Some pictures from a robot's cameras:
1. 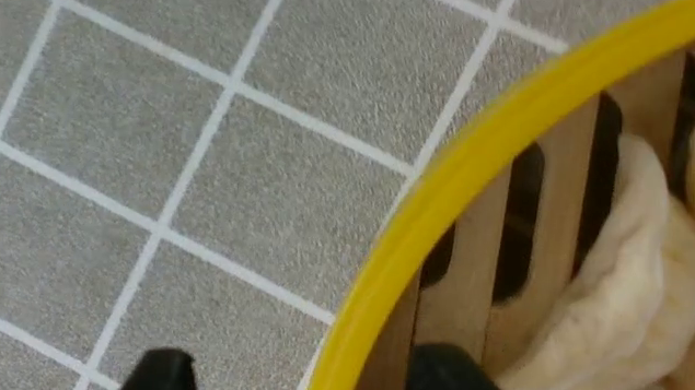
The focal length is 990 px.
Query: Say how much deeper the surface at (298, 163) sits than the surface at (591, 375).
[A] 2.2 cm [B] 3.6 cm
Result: B
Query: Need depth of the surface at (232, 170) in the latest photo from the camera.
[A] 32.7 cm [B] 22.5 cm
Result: B
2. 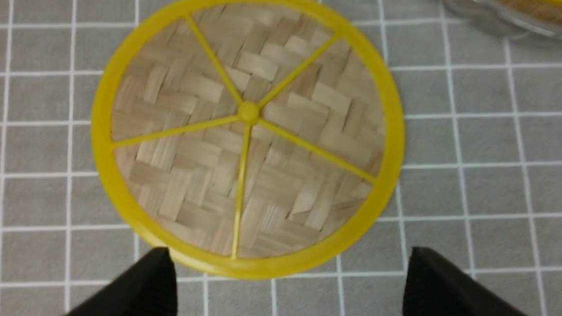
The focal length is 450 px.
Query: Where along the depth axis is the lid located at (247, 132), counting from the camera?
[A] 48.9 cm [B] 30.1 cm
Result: B
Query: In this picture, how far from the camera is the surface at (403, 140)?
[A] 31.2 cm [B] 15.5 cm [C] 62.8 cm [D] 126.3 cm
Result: A
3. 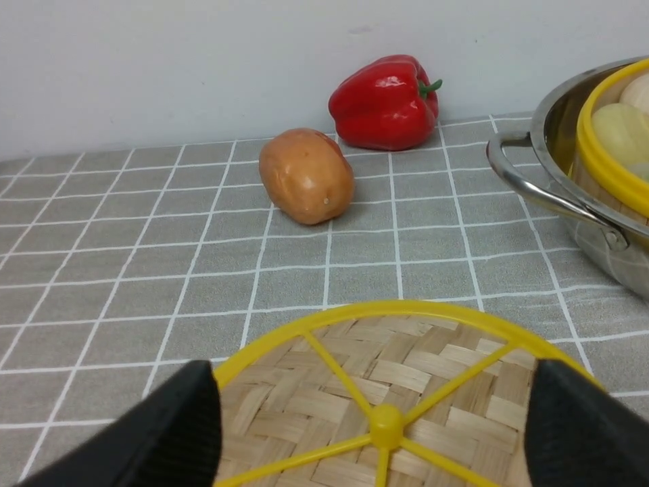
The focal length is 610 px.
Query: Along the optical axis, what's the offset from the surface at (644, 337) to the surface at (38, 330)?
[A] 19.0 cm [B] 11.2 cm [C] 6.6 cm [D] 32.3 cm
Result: C
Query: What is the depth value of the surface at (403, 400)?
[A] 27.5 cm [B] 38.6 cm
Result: A
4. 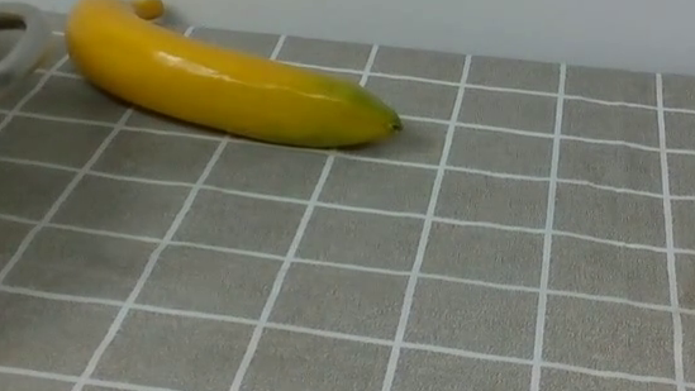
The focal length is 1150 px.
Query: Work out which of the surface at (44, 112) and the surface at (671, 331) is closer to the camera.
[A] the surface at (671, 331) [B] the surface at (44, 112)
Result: A
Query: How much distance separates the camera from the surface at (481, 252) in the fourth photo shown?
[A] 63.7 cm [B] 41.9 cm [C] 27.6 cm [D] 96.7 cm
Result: B
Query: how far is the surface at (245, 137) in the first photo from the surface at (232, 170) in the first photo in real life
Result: 0.9 cm
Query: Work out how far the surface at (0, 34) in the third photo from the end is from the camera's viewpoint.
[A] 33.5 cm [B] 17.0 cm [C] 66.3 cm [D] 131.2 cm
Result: A
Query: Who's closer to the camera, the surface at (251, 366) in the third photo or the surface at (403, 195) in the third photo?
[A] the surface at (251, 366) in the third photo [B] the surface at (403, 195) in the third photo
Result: A
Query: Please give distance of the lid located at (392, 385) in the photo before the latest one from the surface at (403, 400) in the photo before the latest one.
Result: 1.1 cm
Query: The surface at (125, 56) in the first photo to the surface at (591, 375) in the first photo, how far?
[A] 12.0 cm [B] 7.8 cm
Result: A
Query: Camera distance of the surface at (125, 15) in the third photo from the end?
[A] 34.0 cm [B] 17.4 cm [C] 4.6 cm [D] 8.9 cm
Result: A
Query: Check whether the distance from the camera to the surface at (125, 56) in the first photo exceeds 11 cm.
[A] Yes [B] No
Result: A
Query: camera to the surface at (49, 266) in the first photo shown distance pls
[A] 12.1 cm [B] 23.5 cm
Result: B
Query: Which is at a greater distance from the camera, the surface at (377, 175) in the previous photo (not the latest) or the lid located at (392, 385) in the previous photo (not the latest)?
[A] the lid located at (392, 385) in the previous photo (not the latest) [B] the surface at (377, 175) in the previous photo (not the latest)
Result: B
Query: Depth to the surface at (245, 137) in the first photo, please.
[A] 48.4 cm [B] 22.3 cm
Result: B
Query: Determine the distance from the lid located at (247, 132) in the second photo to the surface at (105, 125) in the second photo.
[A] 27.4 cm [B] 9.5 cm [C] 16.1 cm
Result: B
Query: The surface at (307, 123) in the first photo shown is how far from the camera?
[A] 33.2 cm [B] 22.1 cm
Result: B
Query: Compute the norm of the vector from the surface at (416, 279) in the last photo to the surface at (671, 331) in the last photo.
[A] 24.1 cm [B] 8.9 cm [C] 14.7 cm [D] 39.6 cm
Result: B
